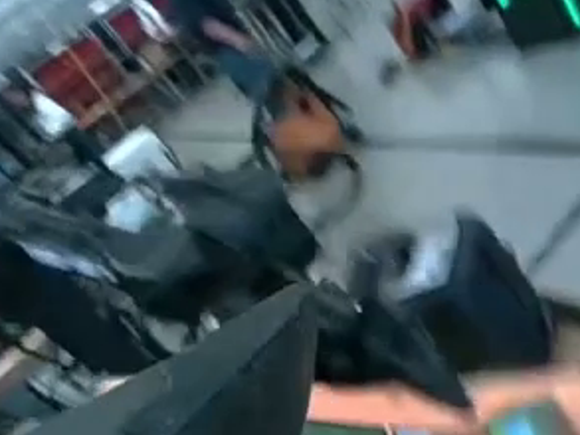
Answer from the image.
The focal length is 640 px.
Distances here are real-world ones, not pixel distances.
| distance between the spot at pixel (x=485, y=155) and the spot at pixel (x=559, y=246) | 98 cm |
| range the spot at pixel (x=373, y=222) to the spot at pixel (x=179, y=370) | 323 cm |
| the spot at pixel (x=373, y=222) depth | 327 cm |
